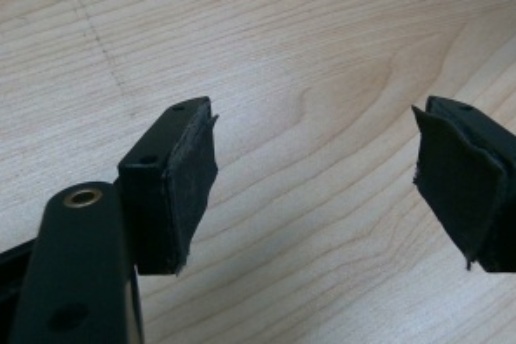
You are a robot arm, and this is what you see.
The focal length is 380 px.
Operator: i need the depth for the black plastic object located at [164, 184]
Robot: 84 mm.
